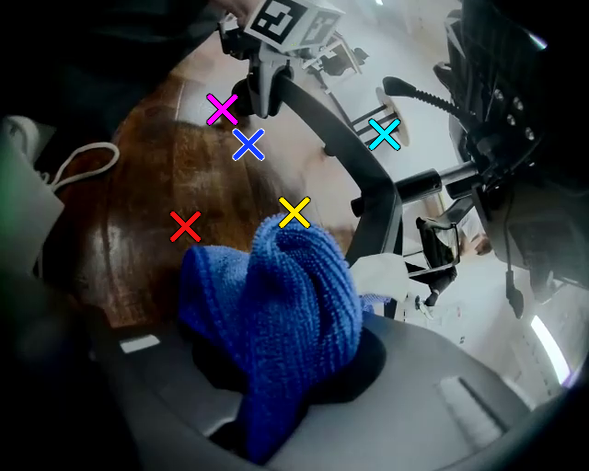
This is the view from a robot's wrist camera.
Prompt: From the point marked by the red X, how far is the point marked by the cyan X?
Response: 112.0 in

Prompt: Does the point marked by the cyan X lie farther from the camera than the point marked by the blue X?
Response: Yes

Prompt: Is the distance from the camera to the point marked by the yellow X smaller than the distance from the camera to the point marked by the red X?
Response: No

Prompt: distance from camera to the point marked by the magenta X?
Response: 7.1 in

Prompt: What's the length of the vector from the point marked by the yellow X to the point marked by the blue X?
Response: 5.6 in

